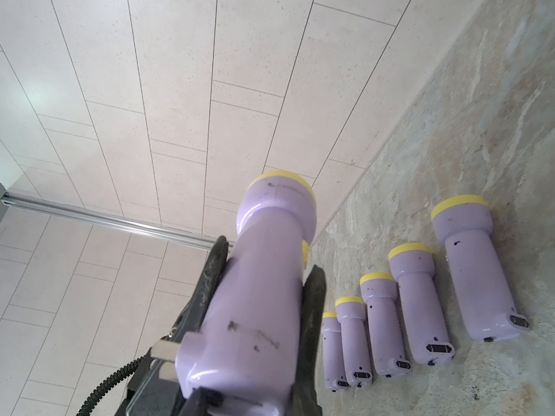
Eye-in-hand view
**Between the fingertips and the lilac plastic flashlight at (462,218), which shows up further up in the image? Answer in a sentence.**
The lilac plastic flashlight at (462,218) is further up in the image.

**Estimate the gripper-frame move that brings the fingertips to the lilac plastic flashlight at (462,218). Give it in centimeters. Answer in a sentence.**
You'd move 20.9 cm to the right, 2.0 cm down and 19.3 cm forward.

